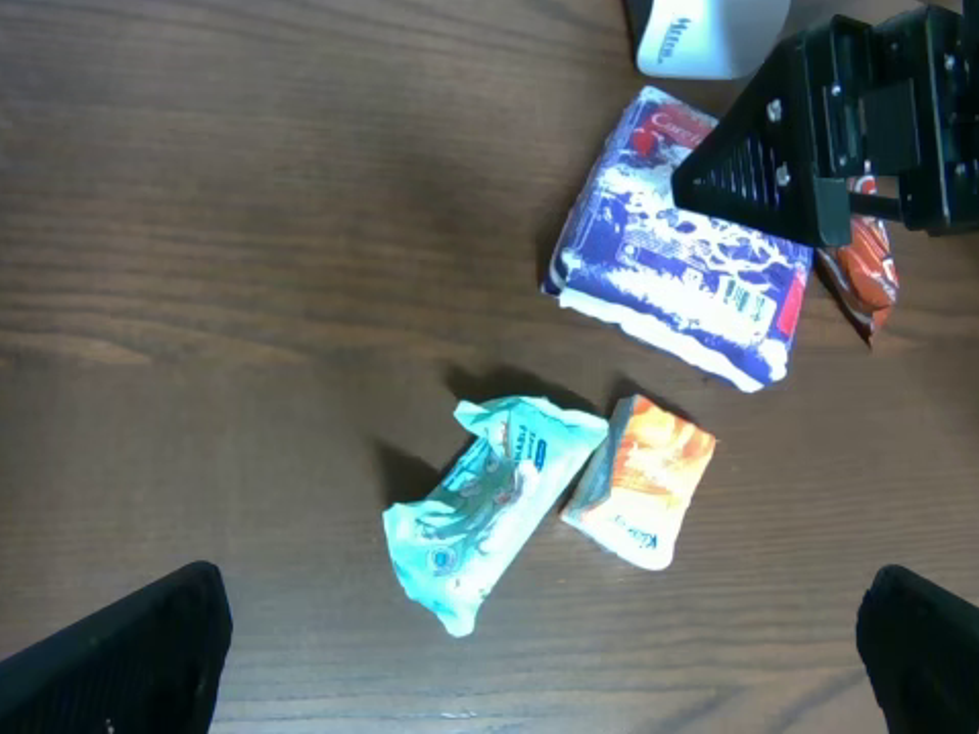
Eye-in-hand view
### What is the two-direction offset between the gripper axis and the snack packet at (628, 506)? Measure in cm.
4 cm right and 13 cm down

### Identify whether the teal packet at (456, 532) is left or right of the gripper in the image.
left

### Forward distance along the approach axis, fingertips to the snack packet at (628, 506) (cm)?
19 cm

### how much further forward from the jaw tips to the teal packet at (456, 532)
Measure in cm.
16 cm

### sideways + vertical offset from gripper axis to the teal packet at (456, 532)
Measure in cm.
4 cm left and 12 cm down

